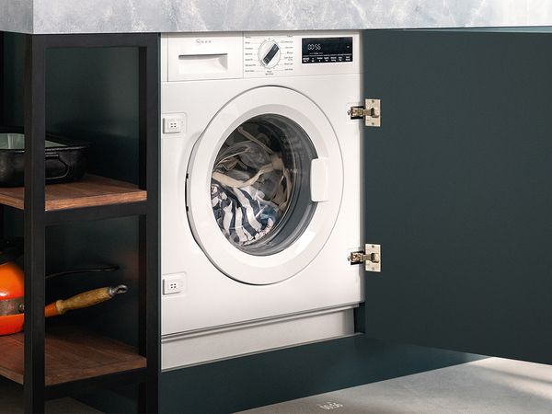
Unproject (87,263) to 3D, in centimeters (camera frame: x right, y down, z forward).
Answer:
(-48, 15, 397)

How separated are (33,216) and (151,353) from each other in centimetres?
54

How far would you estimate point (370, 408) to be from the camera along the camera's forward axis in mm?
4068

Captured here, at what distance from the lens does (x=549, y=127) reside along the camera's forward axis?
11.9 ft

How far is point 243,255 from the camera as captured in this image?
3960 mm

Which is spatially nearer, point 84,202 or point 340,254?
point 84,202

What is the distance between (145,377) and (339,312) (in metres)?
0.74

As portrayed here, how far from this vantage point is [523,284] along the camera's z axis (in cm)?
374

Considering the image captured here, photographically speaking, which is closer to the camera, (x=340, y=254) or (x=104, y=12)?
(x=104, y=12)

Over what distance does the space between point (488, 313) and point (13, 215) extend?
4.65 feet

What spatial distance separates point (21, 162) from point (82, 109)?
1.17ft

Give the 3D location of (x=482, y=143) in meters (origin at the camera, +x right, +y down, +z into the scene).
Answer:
(0.51, -0.15, 3.79)

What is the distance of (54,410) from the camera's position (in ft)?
13.1

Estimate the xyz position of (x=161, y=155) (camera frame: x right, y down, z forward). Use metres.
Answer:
(-0.27, -0.12, 3.70)

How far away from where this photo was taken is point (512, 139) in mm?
3714

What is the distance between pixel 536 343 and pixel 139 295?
3.17 ft

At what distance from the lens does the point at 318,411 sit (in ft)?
13.2

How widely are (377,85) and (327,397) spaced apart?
0.86 m

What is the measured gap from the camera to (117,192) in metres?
3.59

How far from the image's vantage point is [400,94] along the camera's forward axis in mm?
3960

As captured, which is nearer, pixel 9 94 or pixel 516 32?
pixel 516 32
